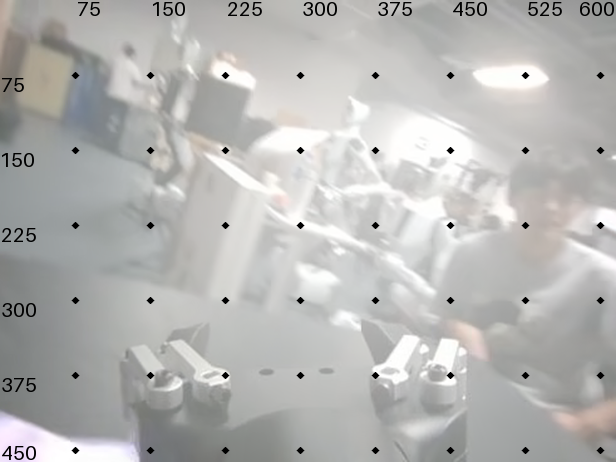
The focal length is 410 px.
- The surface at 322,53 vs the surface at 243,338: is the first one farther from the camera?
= yep
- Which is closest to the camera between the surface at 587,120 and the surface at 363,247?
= surface at 363,247
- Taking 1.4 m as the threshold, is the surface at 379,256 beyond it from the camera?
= yep
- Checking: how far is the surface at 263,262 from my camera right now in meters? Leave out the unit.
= 3.61
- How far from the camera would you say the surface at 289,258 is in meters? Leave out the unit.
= 1.65
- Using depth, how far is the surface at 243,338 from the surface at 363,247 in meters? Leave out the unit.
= 1.23
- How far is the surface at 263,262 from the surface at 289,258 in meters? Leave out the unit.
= 1.98
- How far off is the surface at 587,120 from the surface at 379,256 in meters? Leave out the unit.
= 6.05
